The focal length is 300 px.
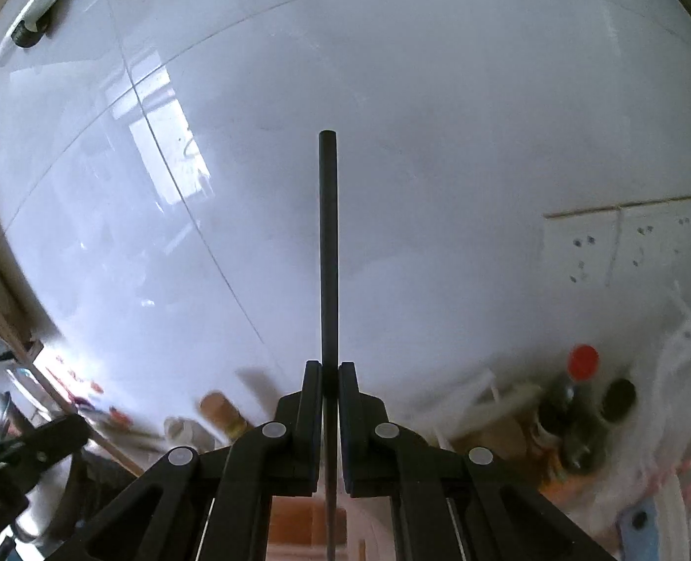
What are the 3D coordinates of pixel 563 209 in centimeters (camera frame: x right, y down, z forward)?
(17.3, -5.7, 19.1)

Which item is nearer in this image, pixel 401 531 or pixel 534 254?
pixel 401 531

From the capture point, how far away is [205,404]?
0.28 meters

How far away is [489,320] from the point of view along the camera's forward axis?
256mm

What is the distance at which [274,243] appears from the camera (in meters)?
0.22

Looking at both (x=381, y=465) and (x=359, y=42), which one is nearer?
(x=381, y=465)

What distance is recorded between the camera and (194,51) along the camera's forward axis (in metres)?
0.14

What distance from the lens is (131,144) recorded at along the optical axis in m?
0.17

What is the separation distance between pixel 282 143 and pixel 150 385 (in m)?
0.38

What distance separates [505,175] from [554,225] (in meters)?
0.06

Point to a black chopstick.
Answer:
(328, 254)

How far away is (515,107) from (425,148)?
0.239ft

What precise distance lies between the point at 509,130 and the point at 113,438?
92.1 centimetres

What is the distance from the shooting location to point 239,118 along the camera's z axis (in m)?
0.17

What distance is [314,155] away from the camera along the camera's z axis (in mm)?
186

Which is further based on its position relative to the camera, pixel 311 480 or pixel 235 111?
pixel 235 111

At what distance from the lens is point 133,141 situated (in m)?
0.17

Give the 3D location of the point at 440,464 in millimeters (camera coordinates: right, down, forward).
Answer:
(27, 50, 70)
